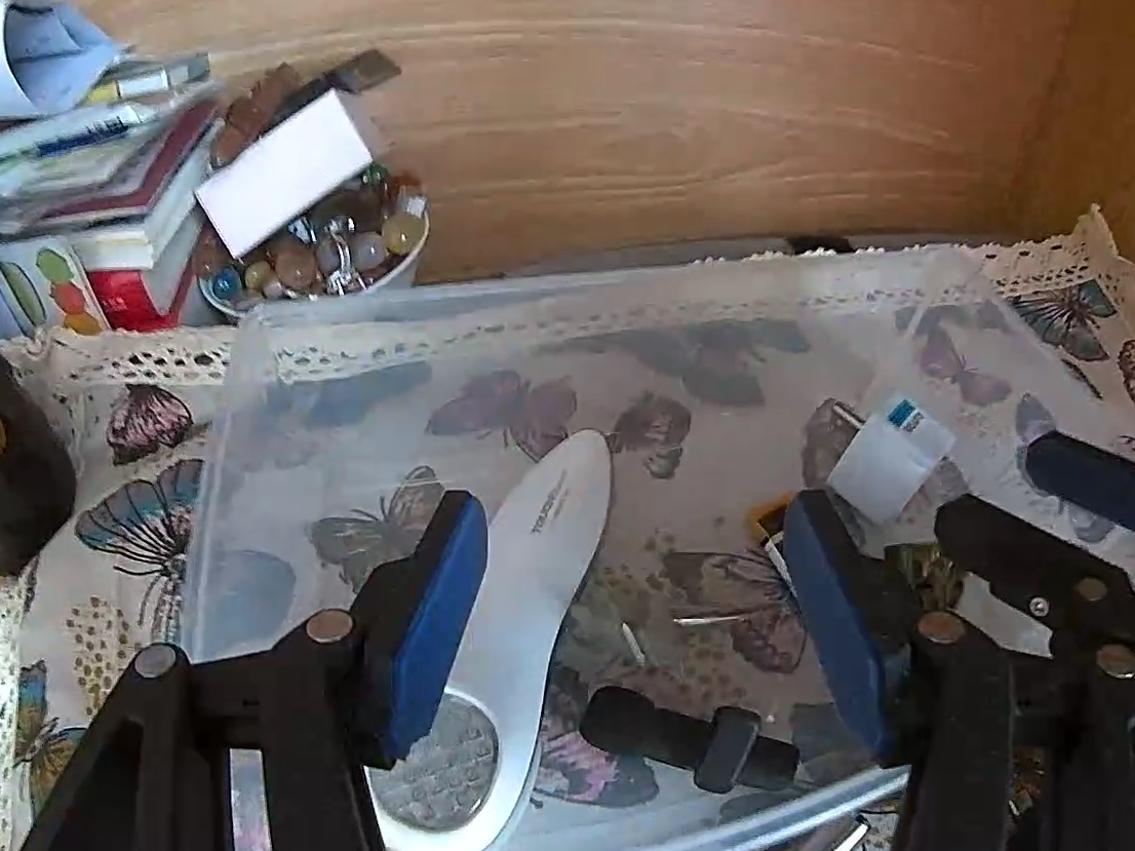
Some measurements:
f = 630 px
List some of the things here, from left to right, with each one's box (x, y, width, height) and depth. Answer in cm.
small white box: [195, 89, 190, 170]; 20.9 cm
bowl of beads: [196, 163, 234, 157]; 24.1 cm

